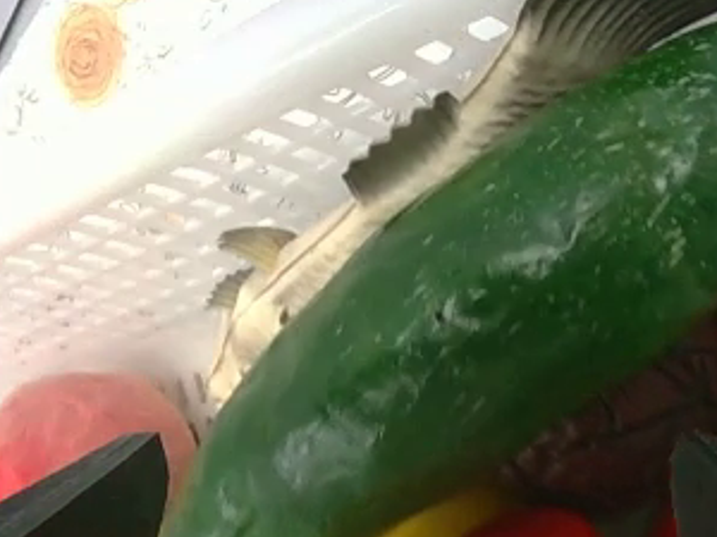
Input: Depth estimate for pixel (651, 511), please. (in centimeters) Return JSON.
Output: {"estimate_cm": 18.5}
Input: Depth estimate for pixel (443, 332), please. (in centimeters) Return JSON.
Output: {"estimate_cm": 14.7}
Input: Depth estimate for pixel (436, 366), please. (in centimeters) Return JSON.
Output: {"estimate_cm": 14.9}
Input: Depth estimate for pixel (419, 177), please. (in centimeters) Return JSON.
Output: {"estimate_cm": 17.1}
